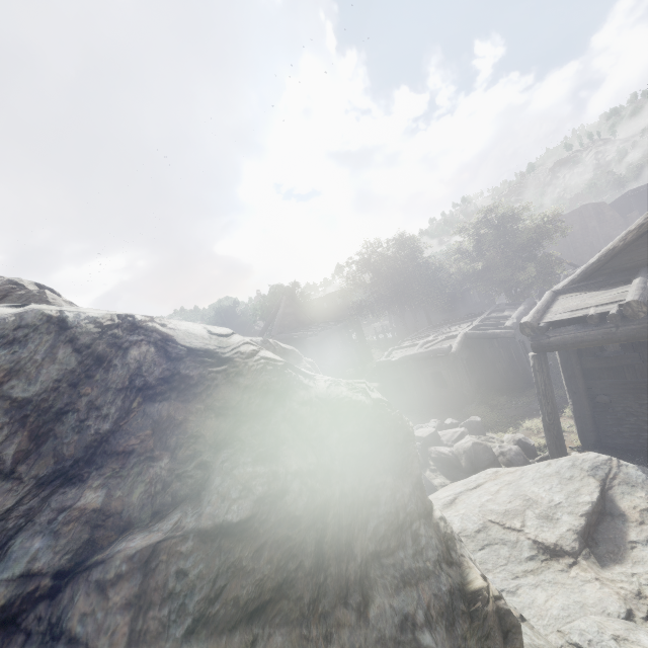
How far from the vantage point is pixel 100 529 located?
90 cm

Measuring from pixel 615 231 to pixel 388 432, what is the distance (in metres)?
73.2

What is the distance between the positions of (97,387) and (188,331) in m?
0.40

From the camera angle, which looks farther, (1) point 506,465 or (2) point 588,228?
(2) point 588,228

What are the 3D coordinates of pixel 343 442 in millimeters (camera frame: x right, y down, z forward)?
(87, 525, 1429)

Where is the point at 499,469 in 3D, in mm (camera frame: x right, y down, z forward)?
(4259, 3523, 7855)

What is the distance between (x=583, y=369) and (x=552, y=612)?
779 cm

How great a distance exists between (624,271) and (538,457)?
5.70 metres

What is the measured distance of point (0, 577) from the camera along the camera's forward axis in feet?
2.52

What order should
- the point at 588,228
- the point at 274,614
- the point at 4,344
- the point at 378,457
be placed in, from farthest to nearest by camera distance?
the point at 588,228 → the point at 378,457 → the point at 4,344 → the point at 274,614

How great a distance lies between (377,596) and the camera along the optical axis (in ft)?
4.14

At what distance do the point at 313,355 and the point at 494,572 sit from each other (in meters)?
18.6

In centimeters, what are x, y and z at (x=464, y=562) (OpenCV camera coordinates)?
(79, 134, 182)

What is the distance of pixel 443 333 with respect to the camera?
65.7 ft

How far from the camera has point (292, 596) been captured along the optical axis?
3.15 ft

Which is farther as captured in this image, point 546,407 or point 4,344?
point 546,407

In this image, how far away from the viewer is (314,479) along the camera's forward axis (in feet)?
3.70

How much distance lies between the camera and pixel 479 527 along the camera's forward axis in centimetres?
587

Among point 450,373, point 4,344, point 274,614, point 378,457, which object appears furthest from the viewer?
point 450,373

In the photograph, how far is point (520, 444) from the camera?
33.2 feet

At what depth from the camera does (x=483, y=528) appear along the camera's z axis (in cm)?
583

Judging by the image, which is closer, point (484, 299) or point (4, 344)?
point (4, 344)

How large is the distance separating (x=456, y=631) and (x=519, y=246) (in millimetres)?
29149
